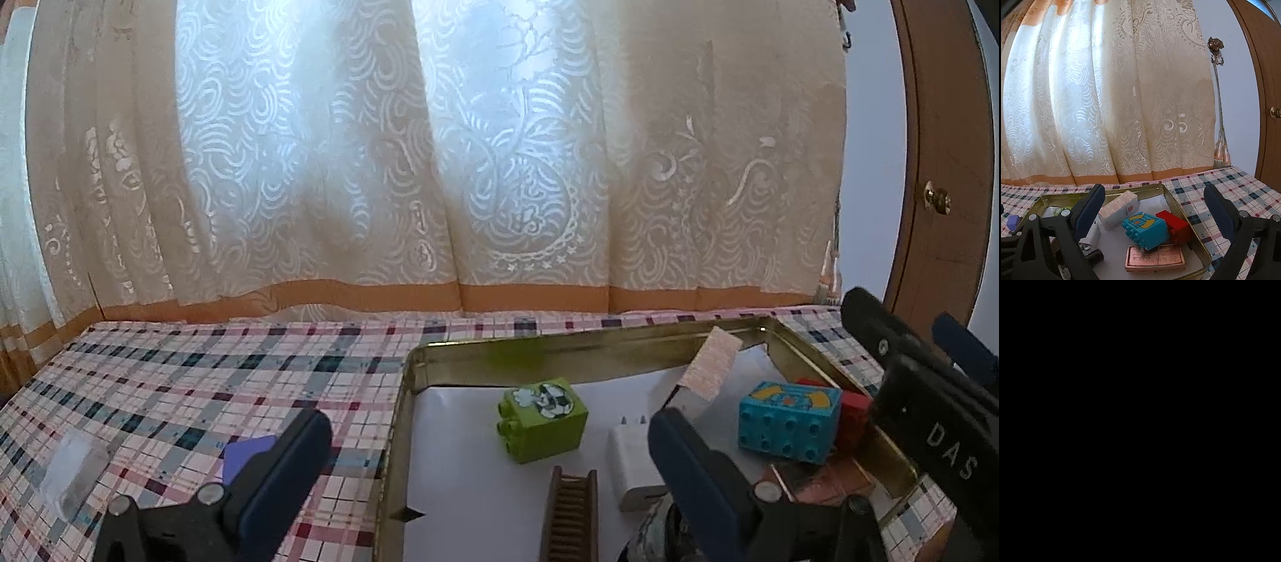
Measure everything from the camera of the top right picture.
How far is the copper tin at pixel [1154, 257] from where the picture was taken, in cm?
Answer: approximately 11.6 centimeters
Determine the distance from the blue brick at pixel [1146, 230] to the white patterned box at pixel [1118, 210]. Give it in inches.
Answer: approximately 3.1 inches
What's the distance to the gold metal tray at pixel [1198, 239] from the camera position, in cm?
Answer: approximately 11.0 centimeters
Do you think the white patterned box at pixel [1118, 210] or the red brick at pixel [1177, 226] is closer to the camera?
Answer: the red brick
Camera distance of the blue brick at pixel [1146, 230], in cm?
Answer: approximately 13.3 centimeters
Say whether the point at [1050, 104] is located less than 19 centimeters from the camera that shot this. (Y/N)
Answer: N
